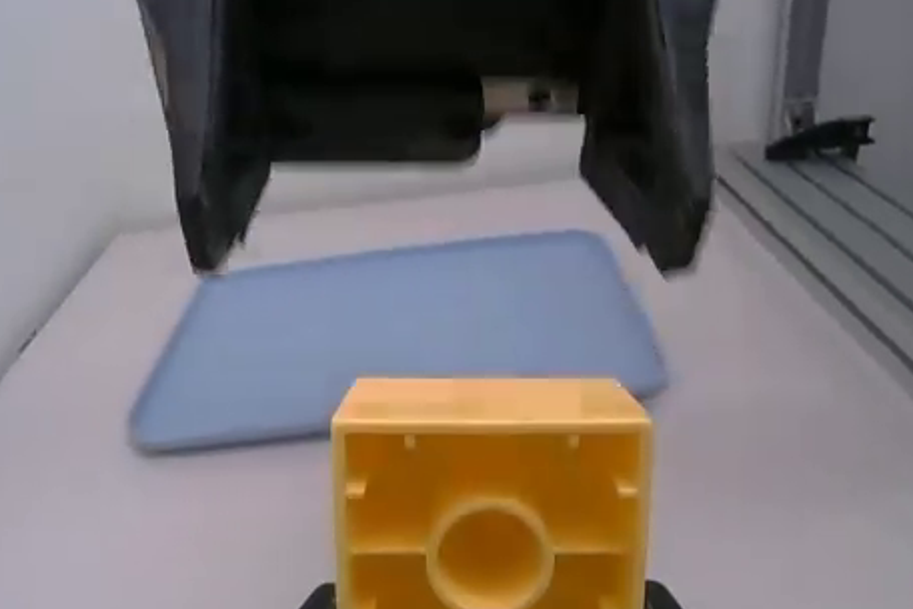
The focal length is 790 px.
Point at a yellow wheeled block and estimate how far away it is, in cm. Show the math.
Position in the image: (495, 493)
Edge pixels: (339, 598), (641, 598)
Apparent size = 641 − 339 = 302 px
Physical size ≈ 3.1 cm
Depth = focal length × physical size / apparent size = 790 × 3.1 / 302 = 8.1 cm
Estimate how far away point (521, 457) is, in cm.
7.8
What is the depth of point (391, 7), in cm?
17.3
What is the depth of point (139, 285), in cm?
77.6
